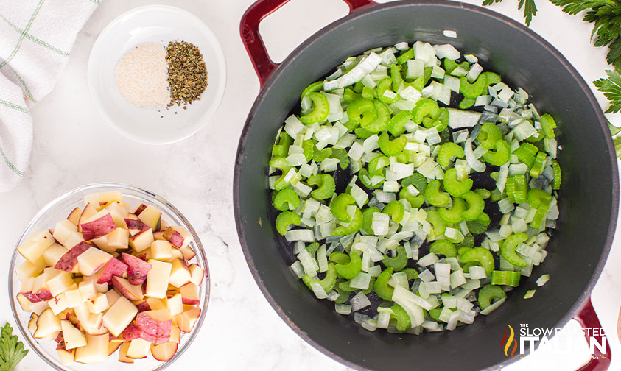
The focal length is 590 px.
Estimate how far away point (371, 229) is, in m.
0.465
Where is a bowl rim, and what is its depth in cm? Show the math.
Position in the image: (93, 71)
Edge pixels: (86, 73), (225, 73)
Apparent size = 225 - 86 = 139 px
Real size: about 11.5 cm
Distance from the camera = focal length * real size / apparent size = 590 * 11.5 / 139 = 48.8 cm
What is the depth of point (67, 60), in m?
0.491
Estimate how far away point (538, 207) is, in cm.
45.7
